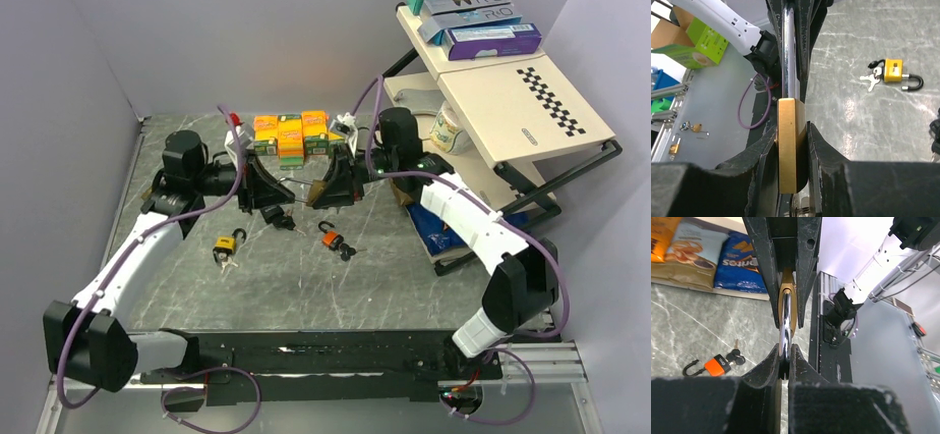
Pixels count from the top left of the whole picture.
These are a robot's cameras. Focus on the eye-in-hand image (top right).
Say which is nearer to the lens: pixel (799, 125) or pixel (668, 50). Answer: Pixel (799, 125).
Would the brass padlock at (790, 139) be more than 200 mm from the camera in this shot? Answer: No.
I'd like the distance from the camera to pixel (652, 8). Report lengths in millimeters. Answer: 1607 mm.
